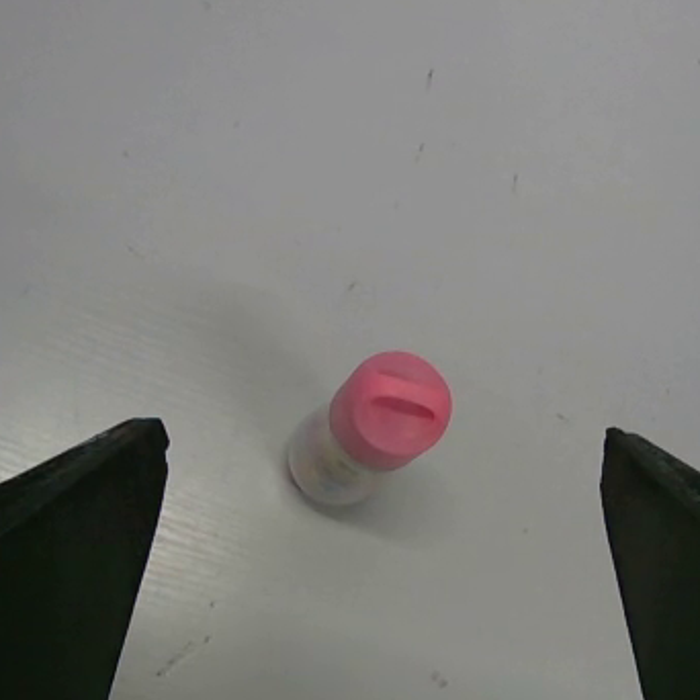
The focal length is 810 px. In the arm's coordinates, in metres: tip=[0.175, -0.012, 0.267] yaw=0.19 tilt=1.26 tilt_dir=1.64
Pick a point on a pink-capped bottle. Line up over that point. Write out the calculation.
Pink-capped bottle: pixel (391, 410)
Spot straight below the gripper: (217, 568)
Error right in the picture ≈ 0.045 m
Error up in the picture ≈ 0.047 m
Picture right, in the arm's axes = (cos(yaw), sin(yaw)) = (cos(0.19), sin(0.19)) = (0.982, 0.189)
Picture up, in the arm's axes = (-sin(yaw), cos(yaw)) = (-0.189, 0.982)
Move = error right · picture right + error up · picture up = 0.045 · (0.982, 0.189) + 0.047 · (-0.189, 0.982) = (0.035, 0.055) m
Target = tip + move = (0.175, -0.012) + (0.035, 0.055) = (0.210, 0.043) m
Length of the move = √(0.035² + 0.055²) = 0.065 m
Lined up before moving (within 0.02 m)? 0.065 ≥ 0.02, so no
